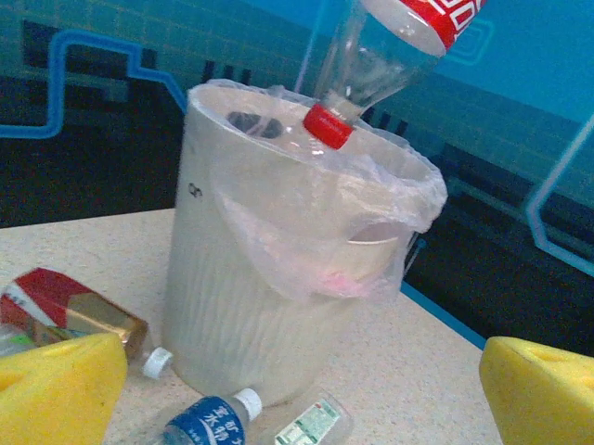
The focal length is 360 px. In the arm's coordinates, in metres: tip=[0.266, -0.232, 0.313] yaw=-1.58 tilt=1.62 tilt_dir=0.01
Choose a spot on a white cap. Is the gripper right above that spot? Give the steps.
White cap: pixel (246, 396)
Where the gripper would land: below the picture
Gap right in the picture ≈ 0.023 m
Gap up in the picture ≈ 0.190 m
Picture right, in the arm's axes = (cos(yaw), sin(yaw)) = (cos(-1.58), sin(-1.58)) = (-0.009, -1.000)
Picture up, in the arm's axes = (-sin(yaw), cos(yaw)) = (1.000, -0.009)
Move = gap right × picture right + gap up × picture up = 0.023 × (-0.009, -1.000) + 0.190 × (1.000, -0.009) = (0.190, -0.025) m
New position = tip + move = (0.266, -0.232) + (0.190, -0.025) = (0.456, -0.257) m
Distance to move = √(0.190² + (-0.025)²) = 0.192 m
Lined up (within 0.02 m)? 0.192 ≥ 0.02, so no
